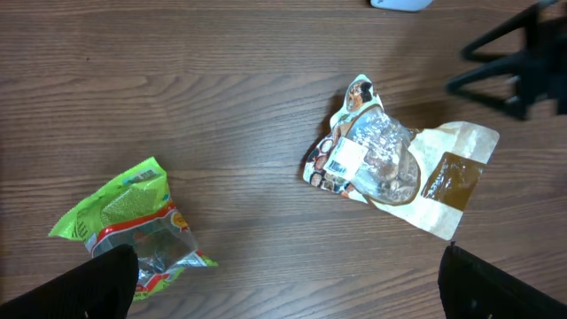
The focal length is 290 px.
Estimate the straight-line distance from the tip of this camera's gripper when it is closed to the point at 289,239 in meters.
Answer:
0.298

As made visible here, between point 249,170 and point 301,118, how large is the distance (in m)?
0.100

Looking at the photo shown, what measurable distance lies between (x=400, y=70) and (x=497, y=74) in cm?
16.7

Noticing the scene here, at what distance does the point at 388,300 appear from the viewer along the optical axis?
1.318ft

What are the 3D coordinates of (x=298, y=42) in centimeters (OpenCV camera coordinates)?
(1.8, -16.4, 39.8)

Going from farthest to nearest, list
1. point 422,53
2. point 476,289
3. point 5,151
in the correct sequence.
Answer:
point 422,53, point 5,151, point 476,289

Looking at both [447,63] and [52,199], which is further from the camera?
[447,63]

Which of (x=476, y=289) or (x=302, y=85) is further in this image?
(x=302, y=85)

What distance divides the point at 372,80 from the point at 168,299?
401mm

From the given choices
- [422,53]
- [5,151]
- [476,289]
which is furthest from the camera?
[422,53]

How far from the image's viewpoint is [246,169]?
14.95 inches

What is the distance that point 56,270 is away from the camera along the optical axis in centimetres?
34.1

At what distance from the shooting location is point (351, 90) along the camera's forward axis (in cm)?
35.5

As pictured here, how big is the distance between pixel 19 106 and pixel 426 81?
0.538 metres

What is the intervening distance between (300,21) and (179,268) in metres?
0.349

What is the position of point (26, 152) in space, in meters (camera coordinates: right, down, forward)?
(-0.311, -0.009, 0.342)

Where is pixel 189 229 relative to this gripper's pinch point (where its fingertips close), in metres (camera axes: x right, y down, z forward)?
(-0.113, 0.048, 0.245)

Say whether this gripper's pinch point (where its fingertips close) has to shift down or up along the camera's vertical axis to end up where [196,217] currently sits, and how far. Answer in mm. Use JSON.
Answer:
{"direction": "down", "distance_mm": 39}

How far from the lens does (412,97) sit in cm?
42.0

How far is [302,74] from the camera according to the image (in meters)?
0.397

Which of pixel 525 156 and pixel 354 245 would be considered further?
pixel 525 156

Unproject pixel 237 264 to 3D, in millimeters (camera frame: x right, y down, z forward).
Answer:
(-61, 135, 373)

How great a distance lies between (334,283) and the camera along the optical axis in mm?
391

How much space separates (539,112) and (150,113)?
582 millimetres

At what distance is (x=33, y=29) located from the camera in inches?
13.75

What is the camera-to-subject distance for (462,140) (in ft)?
1.269

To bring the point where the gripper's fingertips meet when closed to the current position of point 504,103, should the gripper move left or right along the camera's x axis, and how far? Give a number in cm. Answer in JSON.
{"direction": "right", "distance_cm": 21.4}
